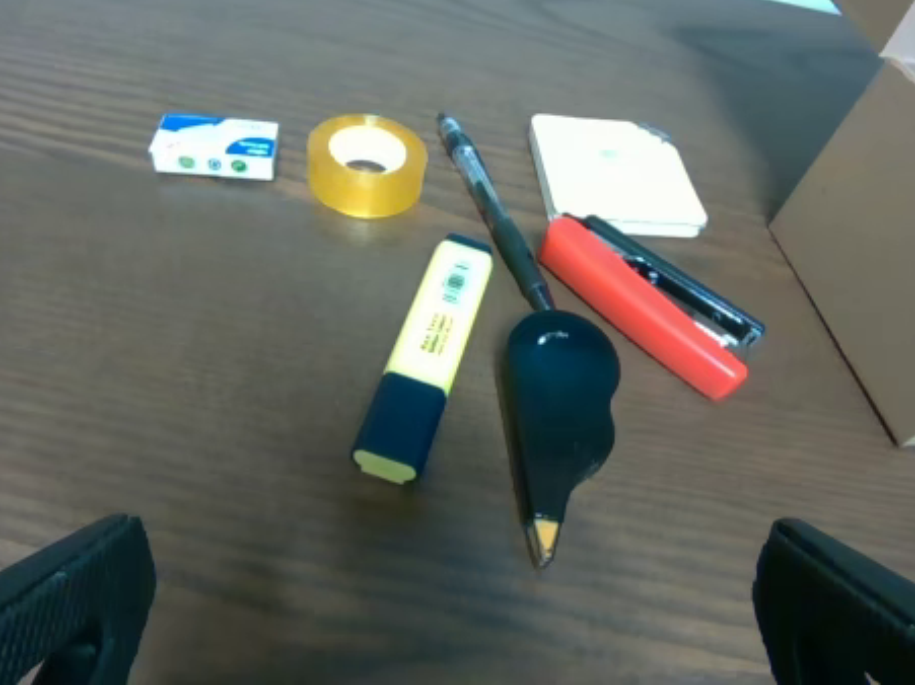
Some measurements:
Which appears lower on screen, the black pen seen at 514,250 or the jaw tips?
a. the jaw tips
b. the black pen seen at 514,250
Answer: a.
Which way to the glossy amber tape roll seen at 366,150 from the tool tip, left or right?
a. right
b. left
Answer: b.
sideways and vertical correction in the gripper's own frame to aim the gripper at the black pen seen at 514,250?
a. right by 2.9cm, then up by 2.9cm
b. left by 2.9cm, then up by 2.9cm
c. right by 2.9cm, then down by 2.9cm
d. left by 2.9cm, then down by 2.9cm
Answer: c.
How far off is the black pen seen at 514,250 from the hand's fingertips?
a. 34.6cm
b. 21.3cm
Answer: b.
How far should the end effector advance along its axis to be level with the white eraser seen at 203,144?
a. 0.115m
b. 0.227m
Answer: b.
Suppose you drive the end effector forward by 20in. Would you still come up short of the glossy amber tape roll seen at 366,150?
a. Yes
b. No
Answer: b.
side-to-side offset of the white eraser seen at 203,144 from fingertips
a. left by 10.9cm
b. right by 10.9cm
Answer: a.
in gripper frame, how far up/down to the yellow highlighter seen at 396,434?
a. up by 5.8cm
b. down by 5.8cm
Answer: b.
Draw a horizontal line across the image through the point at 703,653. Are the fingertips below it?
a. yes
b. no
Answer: b.
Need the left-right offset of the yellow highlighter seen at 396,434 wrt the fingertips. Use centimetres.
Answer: Left by 1.7cm
